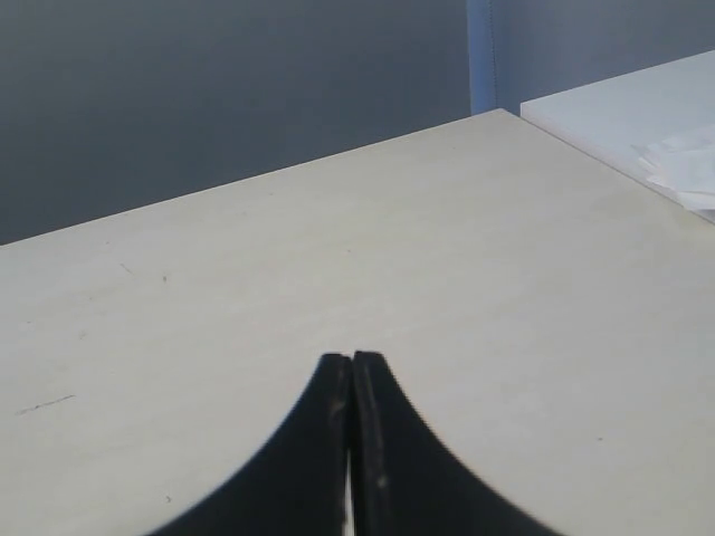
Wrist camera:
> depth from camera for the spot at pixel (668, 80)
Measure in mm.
approximately 669 millimetres
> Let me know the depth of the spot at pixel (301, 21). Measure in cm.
approximately 80 centimetres
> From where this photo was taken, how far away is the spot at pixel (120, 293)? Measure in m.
approximately 0.51 metres
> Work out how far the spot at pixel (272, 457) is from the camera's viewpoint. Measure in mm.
approximately 76 millimetres
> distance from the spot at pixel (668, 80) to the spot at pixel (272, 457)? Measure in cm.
approximately 74 centimetres
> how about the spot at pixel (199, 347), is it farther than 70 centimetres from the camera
no
